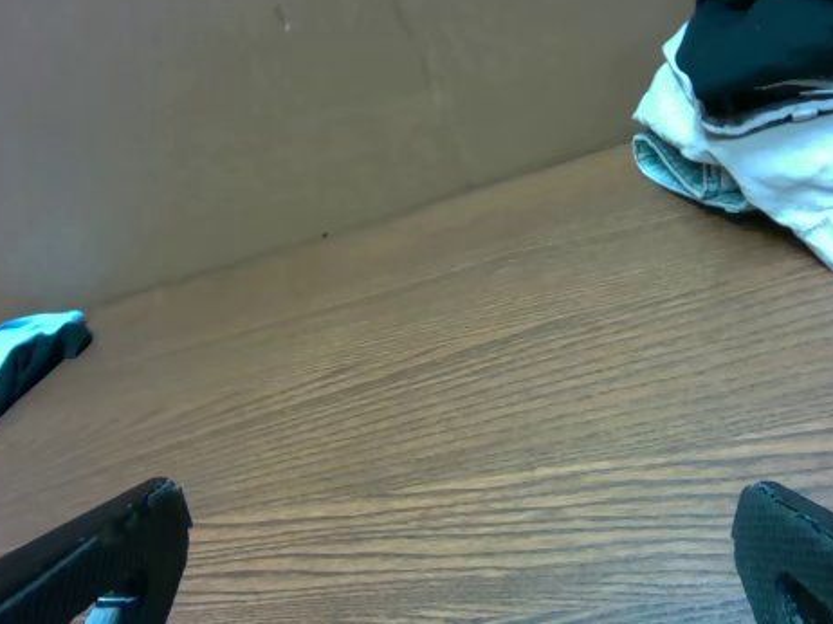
gripper advance to level with the dark fabric at x=783, y=27 = 27.1 cm
the dark fabric at x=783, y=27 sideways correction = right 17.1 cm
TCP vertical move in camera frame for the dark fabric at x=783, y=27 = up
